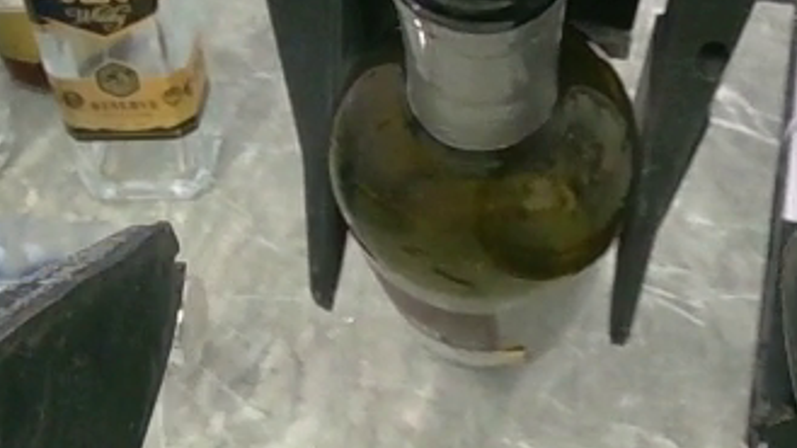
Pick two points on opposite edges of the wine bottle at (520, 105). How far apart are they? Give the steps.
True size ≈ 6.4 cm
Edge pixels: (367, 71), (637, 131)
Apparent size = sqrt((637 - 367)^2 + (131 - 71)^2) = 277 px
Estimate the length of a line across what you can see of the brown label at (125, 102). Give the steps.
True size ≈ 6.6 cm
Edge pixels: (62, 113), (207, 88)
Apparent size = sqrt((207 - 62)^2 + (113 - 88)^2) = 147 px
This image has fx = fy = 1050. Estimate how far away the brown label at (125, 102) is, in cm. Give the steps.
Depth = focal length * true size / apparent size = 1050 * 6.6 / 147 = 47.1 cm
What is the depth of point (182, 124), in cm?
49.0
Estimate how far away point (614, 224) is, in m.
0.25
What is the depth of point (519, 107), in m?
0.19
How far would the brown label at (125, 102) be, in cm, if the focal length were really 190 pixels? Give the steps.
Depth = focal length * true size / apparent size = 190 * 6.6 / 147 = 8.5 cm
